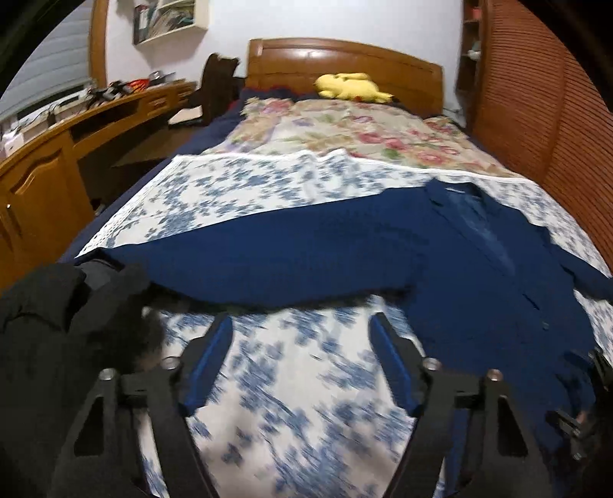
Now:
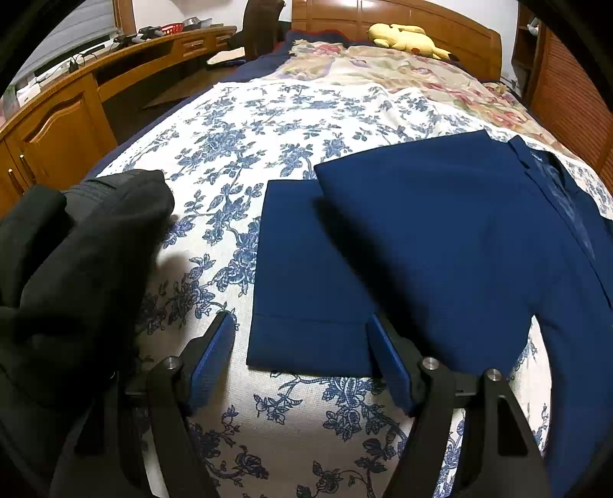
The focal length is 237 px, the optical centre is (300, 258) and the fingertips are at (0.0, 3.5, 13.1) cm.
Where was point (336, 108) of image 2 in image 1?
[267, 184]
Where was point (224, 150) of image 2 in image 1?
[180, 231]
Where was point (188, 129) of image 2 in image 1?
[153, 207]
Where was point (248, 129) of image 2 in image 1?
[197, 210]
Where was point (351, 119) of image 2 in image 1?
[274, 197]
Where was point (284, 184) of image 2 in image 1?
[218, 258]
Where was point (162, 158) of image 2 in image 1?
[135, 236]
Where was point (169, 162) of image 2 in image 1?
[141, 240]
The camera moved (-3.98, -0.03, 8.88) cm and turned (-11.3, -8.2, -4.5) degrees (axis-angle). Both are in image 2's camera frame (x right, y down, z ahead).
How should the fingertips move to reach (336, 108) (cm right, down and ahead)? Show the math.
Match in image 1: (267, 184)
Lens distortion: too large to triangulate
Depth ≈ 25.9 cm
Right of the camera ≈ 4.7 cm
Down from the camera ≈ -19.3 cm
From the fingertips = (right, down, depth) − fingertips = (4.7, -19.3, 25.9) − (0.0, 3.5, 13.1) = (4.7, -22.8, 12.8) cm
Between the fingers? no
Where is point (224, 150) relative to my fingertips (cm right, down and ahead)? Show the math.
Match in image 1: (180, 231)
Lens distortion: too large to triangulate
Depth ≈ 20.1 cm
Right of the camera ≈ -7.2 cm
Down from the camera ≈ -10.2 cm
From the fingertips = (right, down, depth) − fingertips = (-7.2, -10.2, 20.1) − (0.0, 3.5, 13.1) = (-7.2, -13.7, 7.0) cm
Between the fingers? no
